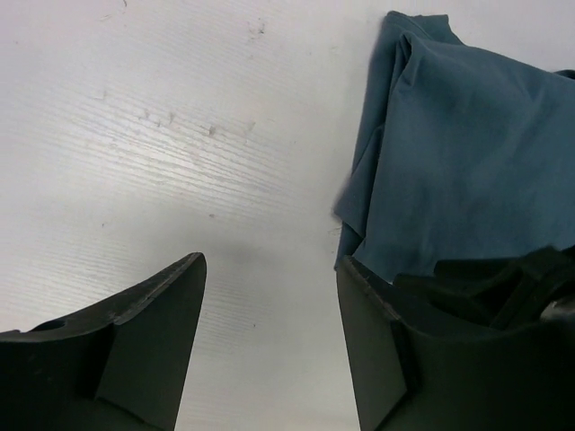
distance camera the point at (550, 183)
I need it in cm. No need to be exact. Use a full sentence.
The distance between the lens and the point at (550, 183) is 33 cm.
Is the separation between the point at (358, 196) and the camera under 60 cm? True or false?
true
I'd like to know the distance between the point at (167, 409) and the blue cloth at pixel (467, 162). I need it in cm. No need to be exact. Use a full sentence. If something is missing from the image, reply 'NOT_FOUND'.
The blue cloth at pixel (467, 162) lies at a distance from the point at (167, 409) of about 29 cm.
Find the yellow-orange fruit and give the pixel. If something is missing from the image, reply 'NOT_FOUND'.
NOT_FOUND
